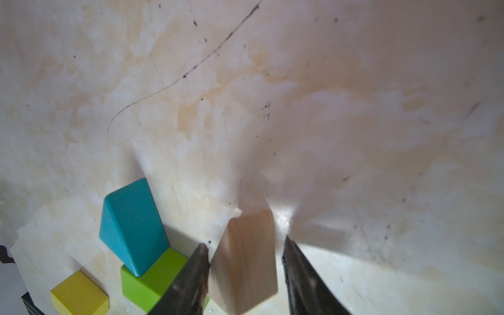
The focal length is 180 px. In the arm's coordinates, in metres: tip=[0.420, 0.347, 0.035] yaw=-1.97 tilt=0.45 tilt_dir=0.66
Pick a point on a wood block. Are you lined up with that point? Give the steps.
Wood block: pixel (242, 279)
Spot straight below the gripper: (247, 252)
Gap right in the picture ~ 0.003 m
Gap up in the picture ~ -0.002 m
Picture right, in the arm's axes = (cos(yaw), sin(yaw)) = (cos(-1.97), sin(-1.97)) = (-0.389, -0.921)
Picture up, in the arm's axes = (-sin(yaw), cos(yaw)) = (0.921, -0.389)
Move = gap right * picture right + gap up * picture up = 0.003 * (-0.389, -0.921) + (-0.002) * (0.921, -0.389) = (-0.003, -0.002) m
New position = tip + move = (0.420, 0.347) + (-0.003, -0.002) = (0.417, 0.345) m
Distance to move = sqrt((-0.003)**2 + (-0.002)**2) = 0.004 m
Lined up (within 0.02 m)? 0.004 < 0.02, so yes
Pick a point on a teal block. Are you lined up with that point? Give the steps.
Teal block: pixel (132, 231)
Spot straight below the gripper: (247, 252)
Gap right in the picture ~ -0.084 m
Gap up in the picture ~ -0.008 m, after correcting for the viewing angle (in raw pixels, the point is above the landing spot)
Picture right, in the arm's axes = (cos(yaw), sin(yaw)) = (cos(-1.97), sin(-1.97)) = (-0.389, -0.921)
Picture up, in the arm's axes = (-sin(yaw), cos(yaw)) = (0.921, -0.389)
Move = gap right * picture right + gap up * picture up = -0.084 * (-0.389, -0.921) + (-0.008) * (0.921, -0.389) = (0.025, 0.080) m
New position = tip + move = (0.420, 0.347) + (0.025, 0.080) = (0.445, 0.427) m
Distance to move = sqrt(0.025**2 + 0.080**2) = 0.084 m
Lined up (within 0.02 m)? 0.084 >= 0.02, so no
